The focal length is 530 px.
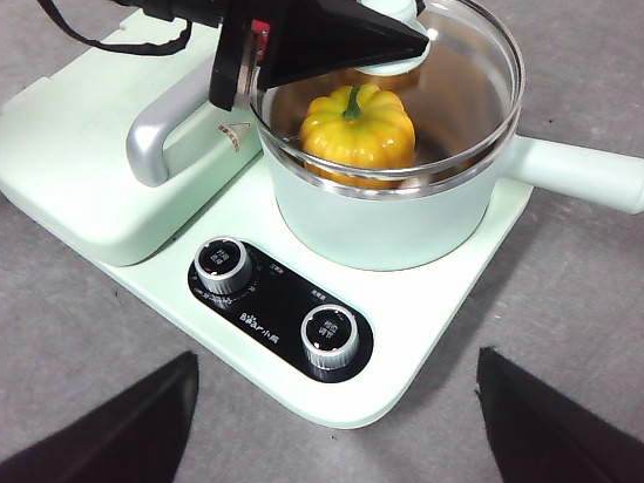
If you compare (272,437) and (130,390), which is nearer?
(130,390)

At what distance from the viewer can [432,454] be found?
0.333 meters

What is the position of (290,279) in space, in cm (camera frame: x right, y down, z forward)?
(-2.1, 2.5, 34.4)

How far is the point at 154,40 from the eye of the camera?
1.445 feet

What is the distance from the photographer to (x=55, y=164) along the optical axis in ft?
1.213

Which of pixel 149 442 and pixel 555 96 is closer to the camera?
pixel 149 442

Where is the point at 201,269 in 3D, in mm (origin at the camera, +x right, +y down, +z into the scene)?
(-75, 17, 332)

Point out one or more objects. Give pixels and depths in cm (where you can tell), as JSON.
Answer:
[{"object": "lid", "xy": [466, 68]}, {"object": "yellow-orange pumpkin", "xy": [358, 126], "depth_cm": 34.6}, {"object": "small steamer", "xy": [386, 226], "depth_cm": 30.1}]

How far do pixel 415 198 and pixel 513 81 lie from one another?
9.2 cm

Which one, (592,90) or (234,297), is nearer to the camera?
(234,297)

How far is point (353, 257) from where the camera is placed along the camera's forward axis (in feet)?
1.104

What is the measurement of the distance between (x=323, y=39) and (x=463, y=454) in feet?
0.855

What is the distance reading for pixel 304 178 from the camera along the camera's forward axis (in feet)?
0.952

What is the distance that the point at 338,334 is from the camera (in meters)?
0.303

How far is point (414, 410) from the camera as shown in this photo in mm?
348

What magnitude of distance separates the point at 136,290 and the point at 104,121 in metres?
0.129

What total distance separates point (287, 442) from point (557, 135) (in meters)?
0.350

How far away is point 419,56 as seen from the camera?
287 mm
